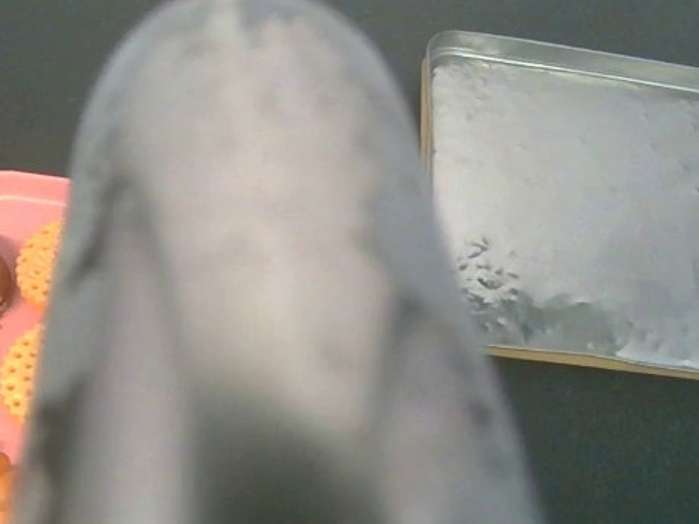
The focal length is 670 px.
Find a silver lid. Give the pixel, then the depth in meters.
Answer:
(650, 204), 0.343 meters

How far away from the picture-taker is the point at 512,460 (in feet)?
0.863

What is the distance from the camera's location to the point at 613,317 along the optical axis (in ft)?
0.998

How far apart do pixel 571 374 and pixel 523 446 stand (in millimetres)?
40

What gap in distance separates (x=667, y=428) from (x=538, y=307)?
2.58 inches

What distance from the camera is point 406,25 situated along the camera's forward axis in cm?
39.7

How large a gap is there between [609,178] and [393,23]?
148mm

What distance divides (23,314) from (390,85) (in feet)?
0.733

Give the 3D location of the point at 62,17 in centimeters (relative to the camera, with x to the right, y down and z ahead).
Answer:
(-16.5, -14.2, 35.9)

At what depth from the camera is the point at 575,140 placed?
1.177ft

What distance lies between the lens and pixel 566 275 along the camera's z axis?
0.312 meters

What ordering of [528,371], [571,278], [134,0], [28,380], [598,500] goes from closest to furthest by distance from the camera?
[28,380], [598,500], [528,371], [571,278], [134,0]

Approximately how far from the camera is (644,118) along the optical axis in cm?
37.6

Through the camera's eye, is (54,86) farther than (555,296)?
Yes

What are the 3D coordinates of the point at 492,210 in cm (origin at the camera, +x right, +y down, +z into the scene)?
(6.5, -2.4, 32.5)

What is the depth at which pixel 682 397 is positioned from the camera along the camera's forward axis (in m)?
0.294

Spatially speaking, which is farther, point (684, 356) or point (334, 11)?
point (334, 11)

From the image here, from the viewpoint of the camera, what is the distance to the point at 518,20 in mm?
414
